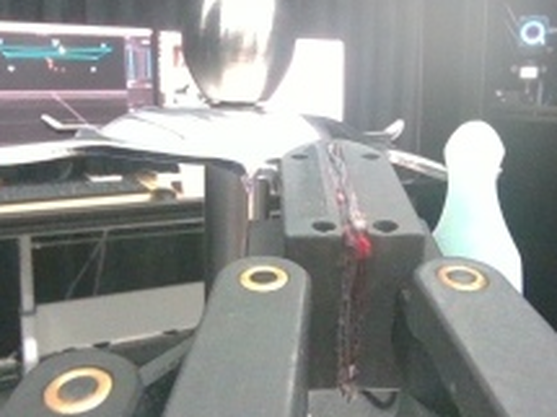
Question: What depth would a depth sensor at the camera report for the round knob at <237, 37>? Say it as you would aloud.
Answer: fourteen centimetres

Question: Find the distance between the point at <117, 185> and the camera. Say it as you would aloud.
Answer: one hundred fifty-four centimetres

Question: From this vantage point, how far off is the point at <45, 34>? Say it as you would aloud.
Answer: one hundred forty-six centimetres

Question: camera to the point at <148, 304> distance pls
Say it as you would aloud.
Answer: one hundred seventy-four centimetres

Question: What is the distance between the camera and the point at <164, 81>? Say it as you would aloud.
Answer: one hundred sixty-three centimetres

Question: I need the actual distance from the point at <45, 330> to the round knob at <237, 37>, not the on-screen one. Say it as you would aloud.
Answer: one hundred sixty-nine centimetres

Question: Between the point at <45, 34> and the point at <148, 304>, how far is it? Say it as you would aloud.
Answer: eighty-three centimetres

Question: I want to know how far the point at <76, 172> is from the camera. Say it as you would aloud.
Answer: one hundred sixty-one centimetres

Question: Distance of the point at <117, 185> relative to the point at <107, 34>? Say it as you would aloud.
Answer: forty-two centimetres

